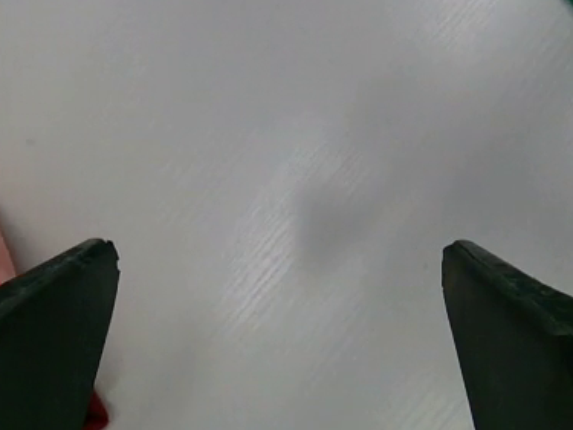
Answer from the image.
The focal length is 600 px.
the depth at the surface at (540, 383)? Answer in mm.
roughly 89 mm
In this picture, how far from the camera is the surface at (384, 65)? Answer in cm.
roughly 30.4 cm
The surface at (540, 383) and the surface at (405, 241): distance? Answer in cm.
roughly 22.1 cm
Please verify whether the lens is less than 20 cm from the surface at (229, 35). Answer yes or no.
no
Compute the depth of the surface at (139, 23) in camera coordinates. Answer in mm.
roughly 324 mm
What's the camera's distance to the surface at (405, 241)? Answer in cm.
roughly 30.8 cm
